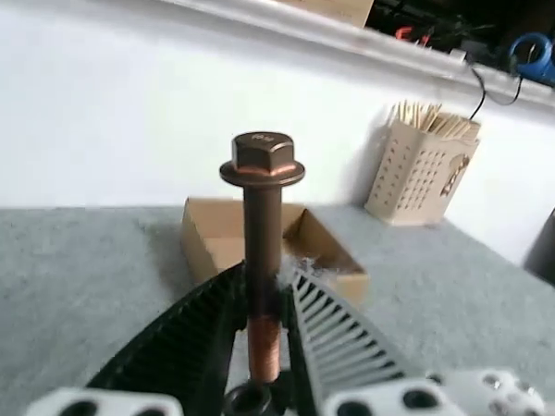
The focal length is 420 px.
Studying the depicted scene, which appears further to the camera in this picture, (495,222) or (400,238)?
(495,222)

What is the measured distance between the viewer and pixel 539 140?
0.883 m

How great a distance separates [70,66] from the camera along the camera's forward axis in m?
0.410

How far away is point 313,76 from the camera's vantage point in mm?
555

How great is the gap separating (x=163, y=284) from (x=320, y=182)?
33.4 cm

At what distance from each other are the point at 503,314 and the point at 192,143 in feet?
1.408

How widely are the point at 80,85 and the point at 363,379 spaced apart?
43.4 centimetres

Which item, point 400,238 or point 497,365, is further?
point 400,238

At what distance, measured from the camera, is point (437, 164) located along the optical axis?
2.152 ft

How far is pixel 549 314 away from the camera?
532 millimetres

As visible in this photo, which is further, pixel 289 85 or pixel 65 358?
pixel 289 85

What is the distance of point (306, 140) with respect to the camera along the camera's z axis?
60.0 cm

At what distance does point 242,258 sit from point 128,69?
0.769 feet

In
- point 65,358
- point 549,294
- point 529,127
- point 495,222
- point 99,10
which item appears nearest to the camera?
point 65,358

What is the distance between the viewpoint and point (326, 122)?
1.980ft

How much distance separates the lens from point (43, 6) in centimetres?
37.6

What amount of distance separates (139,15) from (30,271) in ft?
0.870

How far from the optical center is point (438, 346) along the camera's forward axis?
41.3cm

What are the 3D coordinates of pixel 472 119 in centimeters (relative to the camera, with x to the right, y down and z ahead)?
(34.9, -15.8, 75.0)

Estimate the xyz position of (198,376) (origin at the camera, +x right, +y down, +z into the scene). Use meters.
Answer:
(-0.016, 0.034, 0.085)

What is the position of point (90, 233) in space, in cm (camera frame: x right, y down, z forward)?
(-19.5, 2.6, 43.5)

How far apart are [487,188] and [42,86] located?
81.4 centimetres

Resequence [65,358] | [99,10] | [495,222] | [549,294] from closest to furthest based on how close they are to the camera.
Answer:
[65,358], [99,10], [549,294], [495,222]
